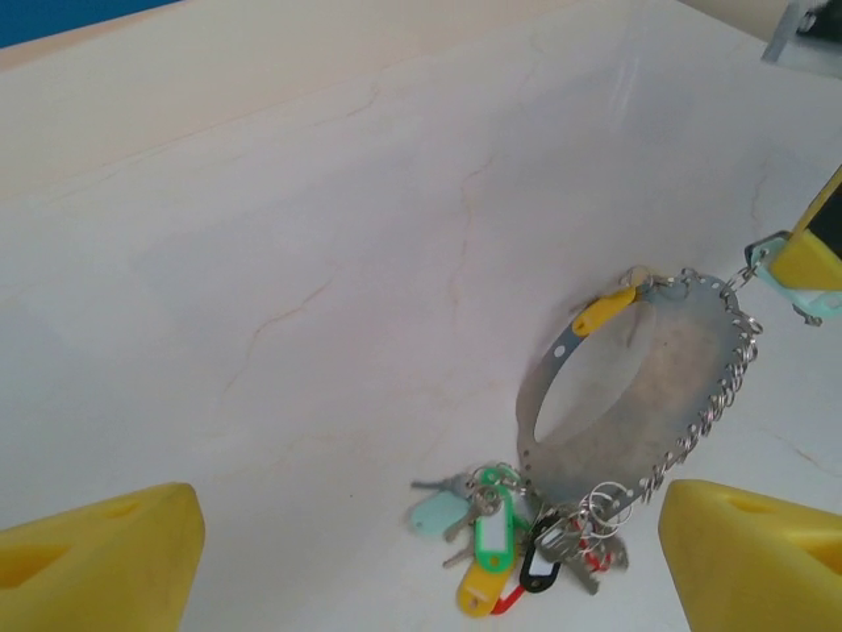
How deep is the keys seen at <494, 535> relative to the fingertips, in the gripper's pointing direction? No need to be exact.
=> 6 in.
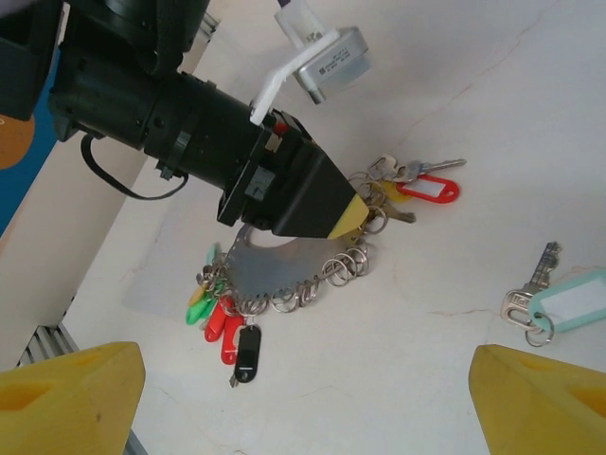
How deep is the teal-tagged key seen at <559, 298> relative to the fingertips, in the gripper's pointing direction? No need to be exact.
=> 4 in.
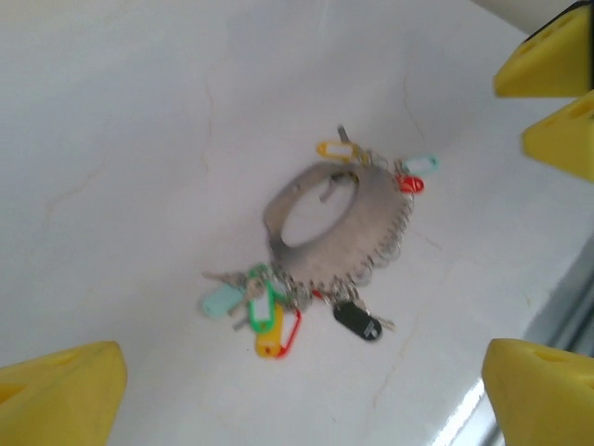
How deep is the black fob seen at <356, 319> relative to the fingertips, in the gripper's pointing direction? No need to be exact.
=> 8 in.
